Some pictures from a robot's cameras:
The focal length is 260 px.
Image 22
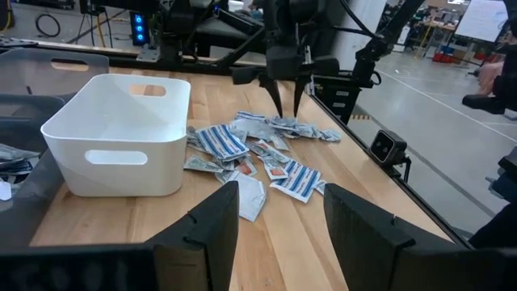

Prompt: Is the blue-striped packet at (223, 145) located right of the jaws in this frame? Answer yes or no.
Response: No.

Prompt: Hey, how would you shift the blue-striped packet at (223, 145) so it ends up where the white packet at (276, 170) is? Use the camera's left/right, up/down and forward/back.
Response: Right by 8.2 cm / down by 3.9 cm / back by 1.6 cm.

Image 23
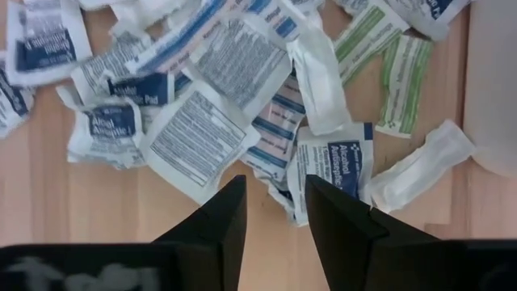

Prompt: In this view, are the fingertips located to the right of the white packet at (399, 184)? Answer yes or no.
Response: No.

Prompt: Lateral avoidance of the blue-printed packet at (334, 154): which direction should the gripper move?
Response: Left.

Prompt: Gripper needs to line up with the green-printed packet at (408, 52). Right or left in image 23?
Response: Right.

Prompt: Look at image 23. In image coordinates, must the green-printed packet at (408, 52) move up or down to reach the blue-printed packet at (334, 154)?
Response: Down.

